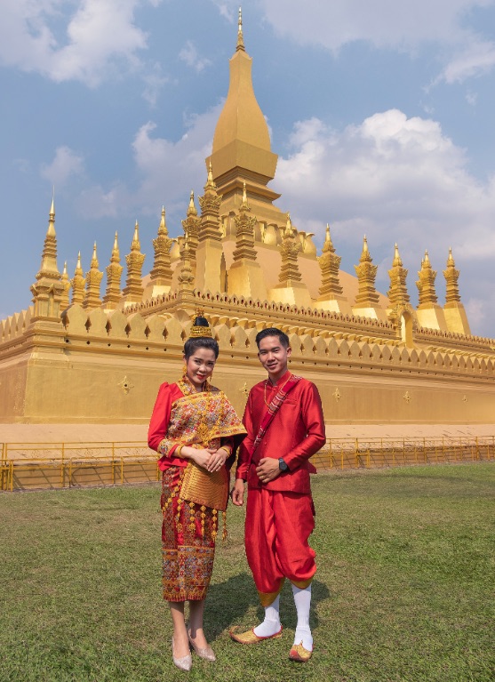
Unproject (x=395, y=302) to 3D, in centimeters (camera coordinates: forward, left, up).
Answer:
(2723, -703, 181)

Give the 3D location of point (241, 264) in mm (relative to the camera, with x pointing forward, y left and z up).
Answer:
(21781, 236, 2894)

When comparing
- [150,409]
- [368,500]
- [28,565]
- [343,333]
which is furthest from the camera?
[343,333]

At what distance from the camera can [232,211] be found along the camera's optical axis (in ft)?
89.5

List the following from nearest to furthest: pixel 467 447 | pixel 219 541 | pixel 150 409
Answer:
1. pixel 219 541
2. pixel 150 409
3. pixel 467 447

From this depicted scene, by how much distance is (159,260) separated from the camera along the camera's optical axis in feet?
78.0

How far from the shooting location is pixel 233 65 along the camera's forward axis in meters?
31.9

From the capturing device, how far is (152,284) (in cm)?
2347

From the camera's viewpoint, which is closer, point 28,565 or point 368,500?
point 28,565

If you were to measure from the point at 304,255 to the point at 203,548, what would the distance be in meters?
27.6

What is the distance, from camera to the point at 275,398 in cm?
364

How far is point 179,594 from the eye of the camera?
315cm

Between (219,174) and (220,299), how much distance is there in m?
13.8

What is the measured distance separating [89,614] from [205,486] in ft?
3.66

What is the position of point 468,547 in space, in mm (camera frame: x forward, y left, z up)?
(5238, -2015, -1878)

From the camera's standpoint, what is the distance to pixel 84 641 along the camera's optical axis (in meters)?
3.11

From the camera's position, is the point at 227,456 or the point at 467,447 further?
the point at 467,447

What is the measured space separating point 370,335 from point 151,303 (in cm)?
892

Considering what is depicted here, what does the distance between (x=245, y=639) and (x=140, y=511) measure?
4.04m

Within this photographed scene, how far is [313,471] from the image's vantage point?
3797 mm

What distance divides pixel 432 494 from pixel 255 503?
234 inches

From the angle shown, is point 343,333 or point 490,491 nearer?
point 490,491

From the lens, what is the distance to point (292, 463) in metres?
3.44
